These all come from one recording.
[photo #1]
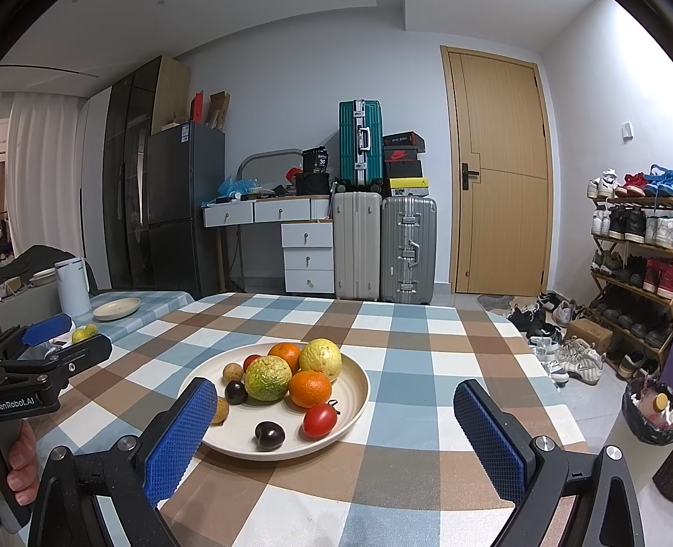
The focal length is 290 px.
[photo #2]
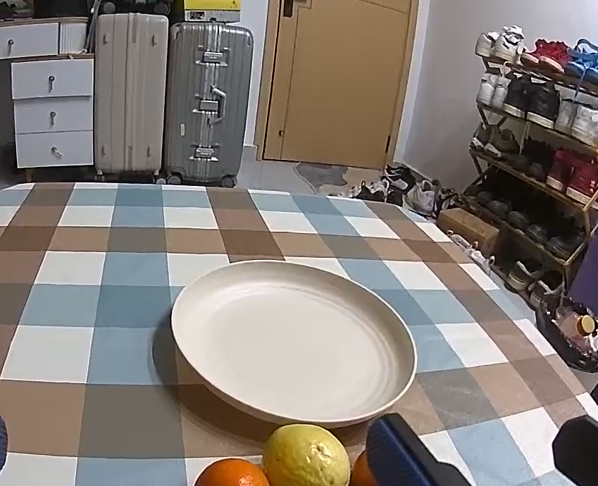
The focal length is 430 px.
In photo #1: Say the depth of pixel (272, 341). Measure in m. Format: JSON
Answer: {"value_m": 0.43}
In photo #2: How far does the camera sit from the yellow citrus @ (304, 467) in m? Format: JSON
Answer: {"value_m": 0.20}
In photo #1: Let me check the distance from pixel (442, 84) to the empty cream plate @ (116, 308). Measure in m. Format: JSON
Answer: {"value_m": 2.63}
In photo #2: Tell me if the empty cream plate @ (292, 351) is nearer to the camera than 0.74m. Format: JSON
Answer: {"value": true}
